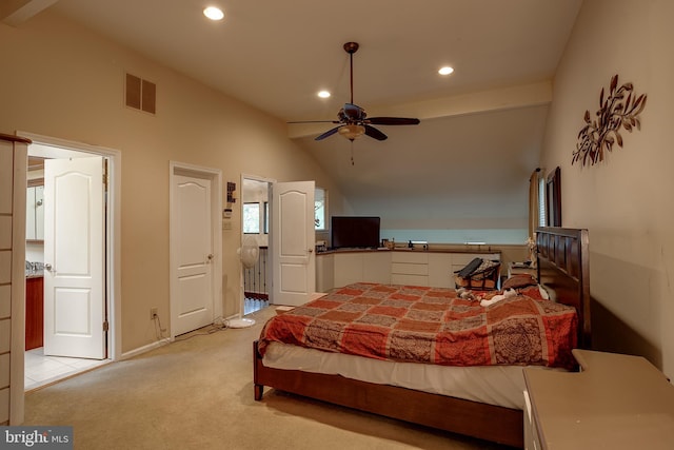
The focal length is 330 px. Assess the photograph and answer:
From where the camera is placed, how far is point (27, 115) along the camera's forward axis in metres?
2.60

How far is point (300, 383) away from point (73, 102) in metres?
3.06

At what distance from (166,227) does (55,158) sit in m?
1.27

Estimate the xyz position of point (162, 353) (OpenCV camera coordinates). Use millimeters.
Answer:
(-1815, 1338, 3438)

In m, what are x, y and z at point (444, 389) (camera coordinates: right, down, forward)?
(0.64, 0.98, 1.97)

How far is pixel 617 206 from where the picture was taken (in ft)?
6.58

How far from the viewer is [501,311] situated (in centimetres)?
214

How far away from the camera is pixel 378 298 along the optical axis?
3.18m

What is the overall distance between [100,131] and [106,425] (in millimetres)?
2475

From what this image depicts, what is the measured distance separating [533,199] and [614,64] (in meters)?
3.67

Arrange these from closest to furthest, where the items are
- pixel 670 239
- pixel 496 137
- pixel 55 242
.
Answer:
pixel 670 239
pixel 55 242
pixel 496 137

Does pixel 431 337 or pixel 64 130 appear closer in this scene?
pixel 431 337

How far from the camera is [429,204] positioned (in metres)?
6.93

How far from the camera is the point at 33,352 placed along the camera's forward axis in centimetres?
351

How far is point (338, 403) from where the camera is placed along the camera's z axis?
2271mm

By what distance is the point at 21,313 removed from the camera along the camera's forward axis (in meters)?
2.14

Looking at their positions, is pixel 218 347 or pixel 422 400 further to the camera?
pixel 218 347

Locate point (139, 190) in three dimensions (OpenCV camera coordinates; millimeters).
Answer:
(-2055, -362, 3436)

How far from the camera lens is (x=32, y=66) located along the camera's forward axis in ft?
8.64

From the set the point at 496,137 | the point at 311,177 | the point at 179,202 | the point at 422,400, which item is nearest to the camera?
the point at 422,400

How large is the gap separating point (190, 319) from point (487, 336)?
3468mm

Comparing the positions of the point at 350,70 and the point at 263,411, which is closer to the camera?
the point at 263,411

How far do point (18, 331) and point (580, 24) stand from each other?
471 cm
